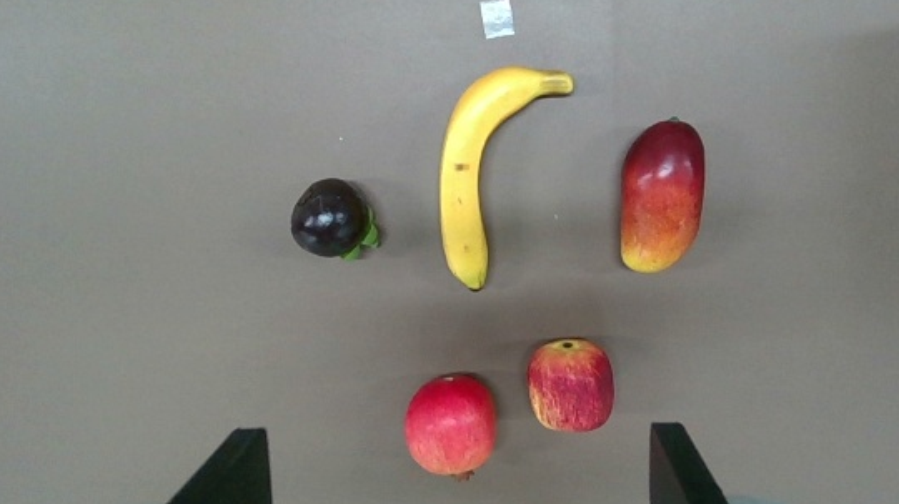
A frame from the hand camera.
lateral gap from the gripper to the apple (inches; use signs: + is right):
2.5
remaining stroke from the jaw tips to the apple (inches):
13.0
gripper advance to level with the banana (inches):
13.6
